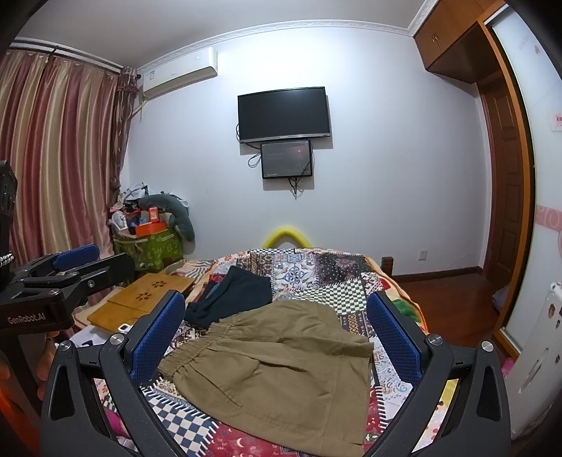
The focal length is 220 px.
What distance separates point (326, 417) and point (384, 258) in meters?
1.046

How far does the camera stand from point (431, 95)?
131.2 centimetres

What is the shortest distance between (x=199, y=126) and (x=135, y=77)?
121.5cm

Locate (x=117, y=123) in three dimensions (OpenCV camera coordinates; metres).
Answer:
(-1.635, -1.141, 1.595)

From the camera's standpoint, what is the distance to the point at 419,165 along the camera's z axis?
151.4cm

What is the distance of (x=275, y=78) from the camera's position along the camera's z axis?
153.9cm

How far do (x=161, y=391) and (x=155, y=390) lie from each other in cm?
1.3

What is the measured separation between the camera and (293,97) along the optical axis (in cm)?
149.7

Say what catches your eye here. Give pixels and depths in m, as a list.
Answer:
- dark folded garment (235,295): 0.759 m

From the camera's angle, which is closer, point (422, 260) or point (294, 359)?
point (294, 359)

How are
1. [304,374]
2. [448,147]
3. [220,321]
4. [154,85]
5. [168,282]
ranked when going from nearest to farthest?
[304,374]
[220,321]
[168,282]
[448,147]
[154,85]

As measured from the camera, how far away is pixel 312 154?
161.5 cm

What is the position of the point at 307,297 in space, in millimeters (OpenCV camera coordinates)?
(113, 224, 727)

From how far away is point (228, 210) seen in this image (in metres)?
1.887

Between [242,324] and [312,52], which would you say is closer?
[242,324]

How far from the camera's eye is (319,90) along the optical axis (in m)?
1.451

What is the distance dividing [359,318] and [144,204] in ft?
6.354

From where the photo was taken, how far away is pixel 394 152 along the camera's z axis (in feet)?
5.029
